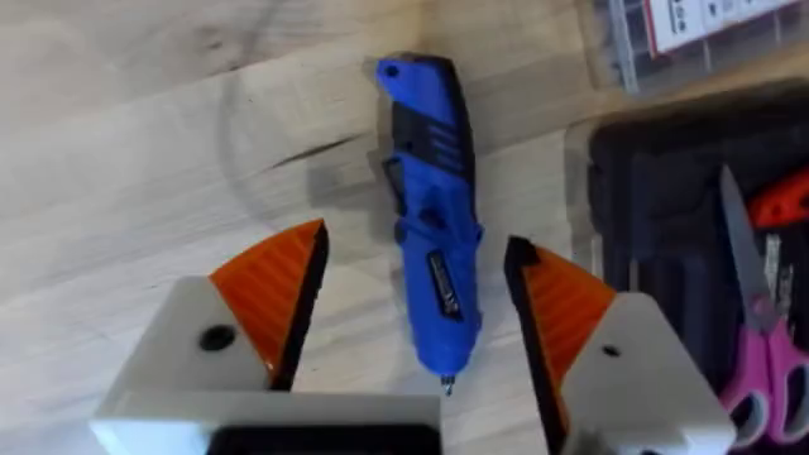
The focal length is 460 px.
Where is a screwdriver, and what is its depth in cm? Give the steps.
Position in the image: (430, 228)
Edges: (394, 227), (476, 219)
Size in pixels = sqrt((476 - 394)^2 + (227 - 219)^2) = 82 px
Physical size ≈ 5.0 cm
Depth = focal length * physical size / size in pixels = 460 * 5.0 / 82 = 28.0 cm
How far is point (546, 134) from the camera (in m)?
0.304
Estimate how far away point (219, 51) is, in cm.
26.8
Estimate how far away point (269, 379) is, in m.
0.136
